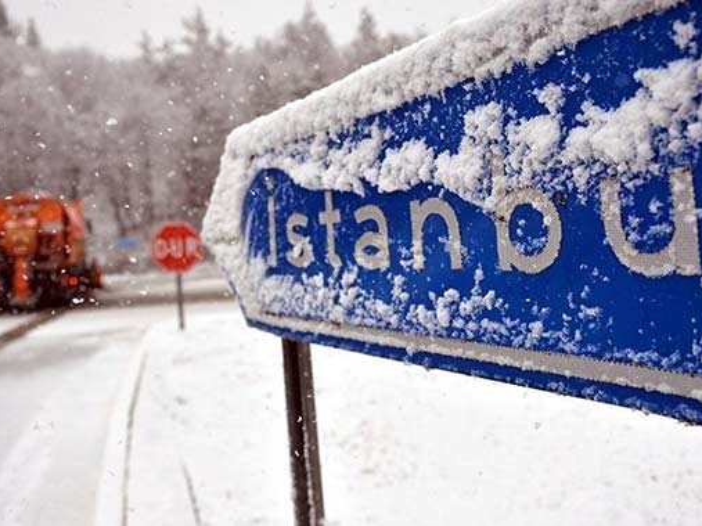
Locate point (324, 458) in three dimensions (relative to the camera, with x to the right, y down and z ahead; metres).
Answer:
(-0.16, 1.21, 3.85)

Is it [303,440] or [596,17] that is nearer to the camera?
[596,17]

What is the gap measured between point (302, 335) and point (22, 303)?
1929 cm

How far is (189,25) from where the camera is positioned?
55255mm

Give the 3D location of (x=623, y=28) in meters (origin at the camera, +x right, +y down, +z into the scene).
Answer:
(0.34, -0.30, 0.78)

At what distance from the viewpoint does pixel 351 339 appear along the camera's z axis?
151cm

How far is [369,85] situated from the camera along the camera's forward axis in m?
1.36

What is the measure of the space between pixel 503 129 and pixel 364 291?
1.88 ft

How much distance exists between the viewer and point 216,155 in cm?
4176

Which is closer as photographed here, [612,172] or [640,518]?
[612,172]

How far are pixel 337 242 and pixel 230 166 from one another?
0.67 metres

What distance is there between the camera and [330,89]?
1542mm

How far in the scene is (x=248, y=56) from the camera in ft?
185

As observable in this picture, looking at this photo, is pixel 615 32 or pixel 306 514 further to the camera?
pixel 306 514

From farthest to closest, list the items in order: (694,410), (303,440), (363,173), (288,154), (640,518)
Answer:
(640,518), (303,440), (288,154), (363,173), (694,410)

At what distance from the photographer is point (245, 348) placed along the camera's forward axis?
8243 mm

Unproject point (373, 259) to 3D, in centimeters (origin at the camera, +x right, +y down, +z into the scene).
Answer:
(5, -1, 141)

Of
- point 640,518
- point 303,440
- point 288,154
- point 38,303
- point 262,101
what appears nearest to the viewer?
point 288,154

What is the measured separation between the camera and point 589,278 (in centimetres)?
88

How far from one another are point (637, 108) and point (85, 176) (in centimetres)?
5172

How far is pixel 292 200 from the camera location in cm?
172

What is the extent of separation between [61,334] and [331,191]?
11.2 metres

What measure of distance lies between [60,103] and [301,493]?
56917 millimetres
